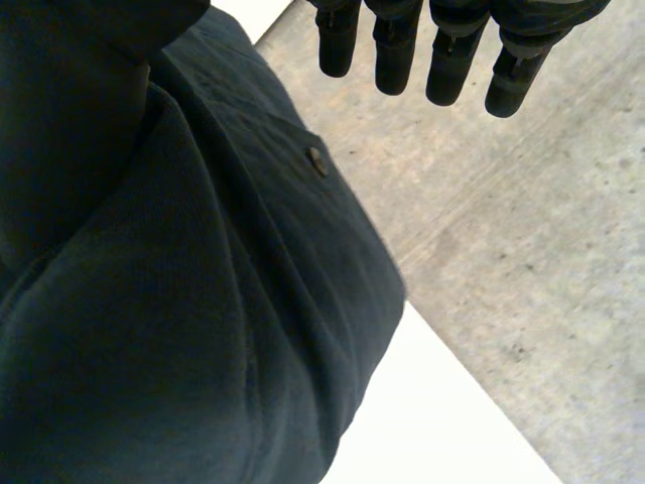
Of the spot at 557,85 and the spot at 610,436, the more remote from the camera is the spot at 557,85.
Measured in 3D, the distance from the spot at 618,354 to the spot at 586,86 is 379 millimetres.
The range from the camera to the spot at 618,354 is 505 millimetres.
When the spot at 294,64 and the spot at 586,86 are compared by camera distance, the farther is the spot at 294,64.
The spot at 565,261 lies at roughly 548 millimetres from the camera.
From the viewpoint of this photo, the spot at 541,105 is 597 millimetres away.
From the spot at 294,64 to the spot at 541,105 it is 474 millimetres.
